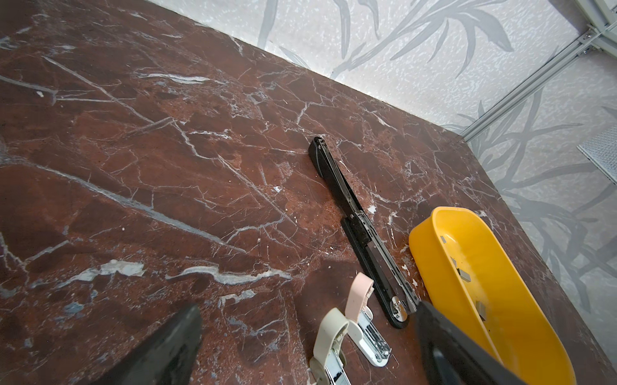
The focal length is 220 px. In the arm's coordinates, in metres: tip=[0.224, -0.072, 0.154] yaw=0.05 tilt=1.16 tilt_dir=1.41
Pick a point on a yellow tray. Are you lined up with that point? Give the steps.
Yellow tray: at (515, 334)
Going straight down, the gripper lands at: (237, 343)
Gap right in the image ≈ 0.429 m
Gap up in the image ≈ 0.017 m
Image right, in the arm's axes = (cos(yaw), sin(yaw)) = (cos(0.05), sin(0.05)) = (0.999, 0.050)
Image up, in the arm's axes = (-sin(yaw), cos(yaw)) = (-0.050, 0.999)
Move = gap right * image right + gap up * image up = 0.429 * (0.999, 0.050) + 0.017 * (-0.050, 0.999) = (0.428, 0.038) m
Target = tip + move = (0.224, -0.072) + (0.428, 0.038) = (0.652, -0.034) m
Length of the move = sqrt(0.428^2 + 0.038^2) = 0.430 m
Lined up (within 0.02 m)? 0.430 >= 0.02, so no
